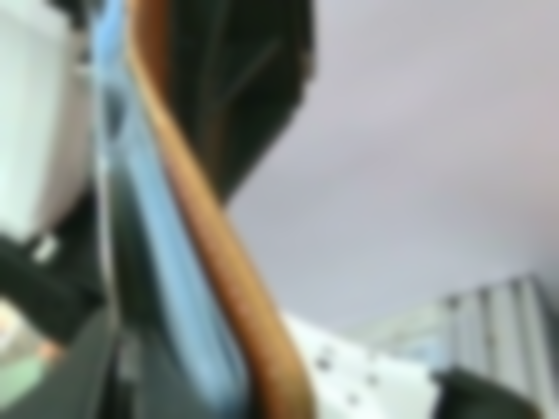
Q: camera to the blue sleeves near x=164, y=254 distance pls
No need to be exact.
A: 5 inches
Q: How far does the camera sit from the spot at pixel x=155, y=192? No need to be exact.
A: 5 inches
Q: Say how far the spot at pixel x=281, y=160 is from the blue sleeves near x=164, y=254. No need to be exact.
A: 24 inches
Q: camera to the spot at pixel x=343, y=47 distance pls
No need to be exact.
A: 27 inches
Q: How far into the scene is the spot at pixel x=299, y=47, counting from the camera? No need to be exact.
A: 9 inches
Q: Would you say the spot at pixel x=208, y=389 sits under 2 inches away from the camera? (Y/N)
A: N
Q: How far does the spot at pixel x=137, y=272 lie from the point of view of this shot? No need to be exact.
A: 5 inches
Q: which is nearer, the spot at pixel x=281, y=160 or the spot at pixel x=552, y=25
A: the spot at pixel x=552, y=25
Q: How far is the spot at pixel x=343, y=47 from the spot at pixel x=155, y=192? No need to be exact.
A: 22 inches
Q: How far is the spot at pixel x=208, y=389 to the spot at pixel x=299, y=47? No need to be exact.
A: 5 inches
